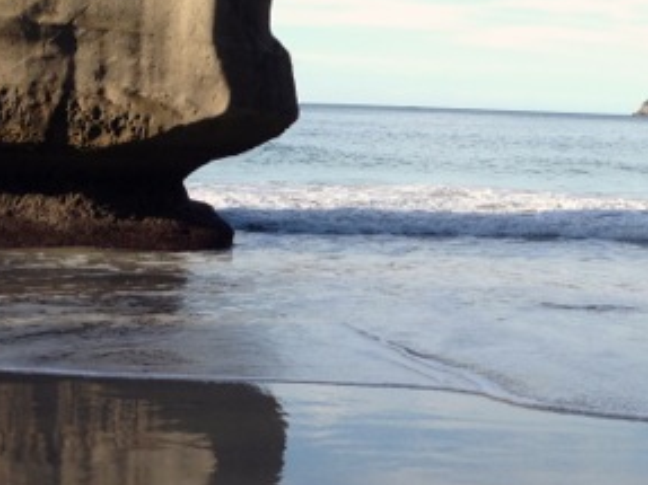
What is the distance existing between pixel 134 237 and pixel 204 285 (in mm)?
3384

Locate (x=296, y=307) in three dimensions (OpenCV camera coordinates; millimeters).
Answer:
(-208, 507, 10883)

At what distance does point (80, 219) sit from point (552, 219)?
7055 mm

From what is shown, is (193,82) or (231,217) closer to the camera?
(193,82)

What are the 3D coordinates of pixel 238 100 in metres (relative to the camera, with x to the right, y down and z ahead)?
(-0.88, -1.46, 14.35)

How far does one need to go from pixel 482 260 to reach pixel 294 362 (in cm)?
697

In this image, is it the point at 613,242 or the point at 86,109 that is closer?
the point at 86,109

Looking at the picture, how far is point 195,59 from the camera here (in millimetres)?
14438

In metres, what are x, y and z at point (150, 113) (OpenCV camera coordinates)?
(-1.80, -1.34, 14.59)

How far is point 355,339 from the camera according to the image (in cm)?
929

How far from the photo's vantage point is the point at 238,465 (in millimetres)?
5868

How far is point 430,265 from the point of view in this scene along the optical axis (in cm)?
1445

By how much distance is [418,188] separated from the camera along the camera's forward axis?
1013 inches

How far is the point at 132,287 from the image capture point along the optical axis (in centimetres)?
1205

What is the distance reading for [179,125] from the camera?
1445cm

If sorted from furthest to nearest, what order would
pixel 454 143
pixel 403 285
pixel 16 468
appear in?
pixel 454 143 → pixel 403 285 → pixel 16 468

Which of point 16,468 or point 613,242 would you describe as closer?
point 16,468

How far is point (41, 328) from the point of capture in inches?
380

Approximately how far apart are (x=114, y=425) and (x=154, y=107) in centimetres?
824

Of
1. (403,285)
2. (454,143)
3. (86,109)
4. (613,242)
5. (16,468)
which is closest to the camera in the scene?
(16,468)

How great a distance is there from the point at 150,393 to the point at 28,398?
25.1 inches

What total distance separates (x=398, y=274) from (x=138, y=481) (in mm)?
8024

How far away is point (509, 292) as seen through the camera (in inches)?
477
